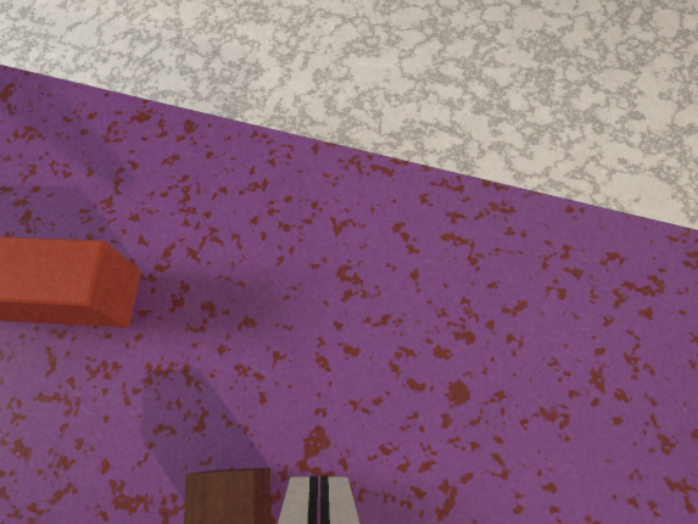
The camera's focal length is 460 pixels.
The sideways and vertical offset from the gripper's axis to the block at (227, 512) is 2 inches to the left and 2 inches down.
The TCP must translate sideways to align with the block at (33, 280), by 6 inches to the left.
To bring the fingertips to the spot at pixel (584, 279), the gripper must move 6 inches to the right, 2 inches up and 6 inches forward.
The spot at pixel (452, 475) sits 6 inches from the gripper's fingertips.
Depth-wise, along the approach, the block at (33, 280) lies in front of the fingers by 5 inches.
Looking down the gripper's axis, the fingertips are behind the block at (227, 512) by 3 inches.
